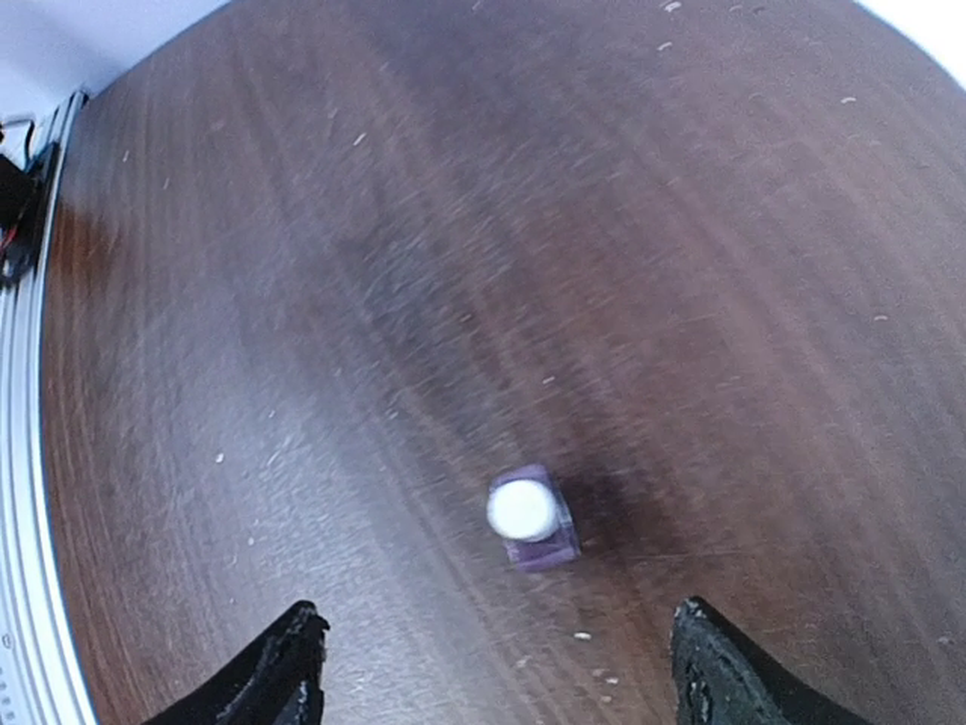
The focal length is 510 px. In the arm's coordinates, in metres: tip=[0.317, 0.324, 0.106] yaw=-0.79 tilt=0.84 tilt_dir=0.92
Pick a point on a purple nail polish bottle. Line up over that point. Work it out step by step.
Purple nail polish bottle: pixel (529, 512)
Spot straight below the gripper: (539, 603)
Offset right in the image ≈ 0.004 m
Offset up in the image ≈ 0.028 m
Image right, in the arm's axes = (cos(yaw), sin(yaw)) = (cos(-0.79), sin(-0.79)) = (0.704, -0.710)
Image up, in the arm's axes = (-sin(yaw), cos(yaw)) = (0.710, 0.704)
Move = offset right · image right + offset up · image up = 0.004 · (0.704, -0.710) + 0.028 · (0.710, 0.704) = (0.023, 0.017) m
Goal = tip + move = (0.317, 0.324) + (0.023, 0.017) = (0.340, 0.341) m
Distance to move = √(0.023² + 0.017²) = 0.029 m
Lined up already (within 0.02 m)? 0.029 ≥ 0.02, so no
